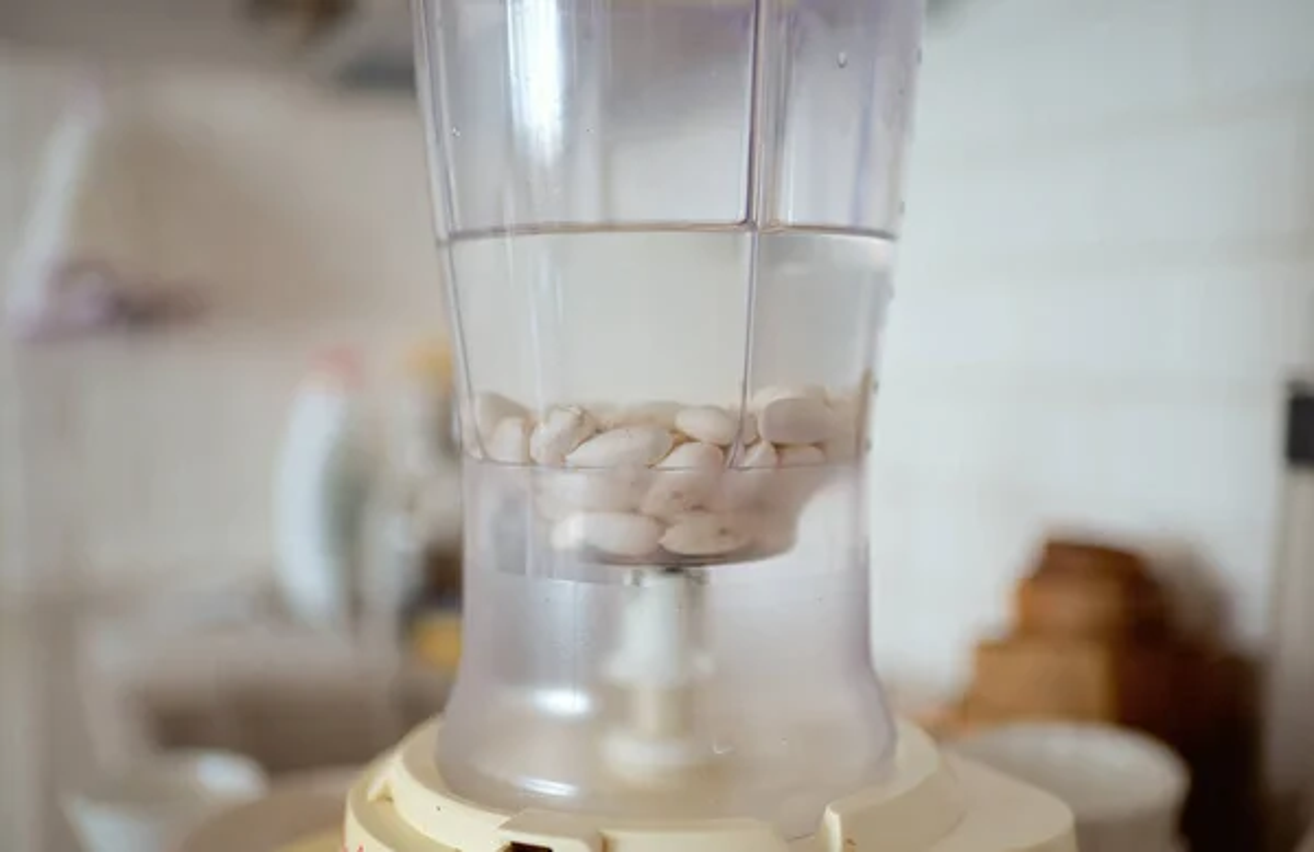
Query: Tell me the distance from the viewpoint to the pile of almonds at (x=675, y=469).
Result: Depth: 44.1 centimeters.
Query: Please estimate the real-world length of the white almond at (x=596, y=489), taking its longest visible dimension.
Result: It's about 2.5 centimeters long.
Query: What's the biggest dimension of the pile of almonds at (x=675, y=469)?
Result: Probably 8.7 centimeters.
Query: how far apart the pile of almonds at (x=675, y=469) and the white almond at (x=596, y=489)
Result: Straight line: 2.0 centimeters.
